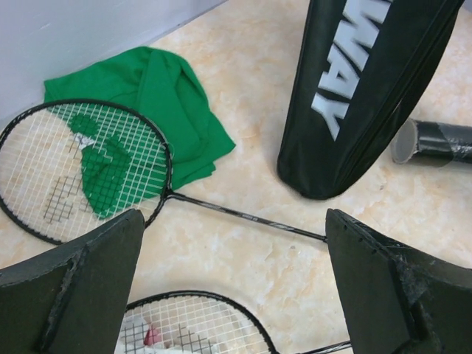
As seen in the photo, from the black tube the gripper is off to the left.
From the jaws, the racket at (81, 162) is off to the left as seen in the photo.
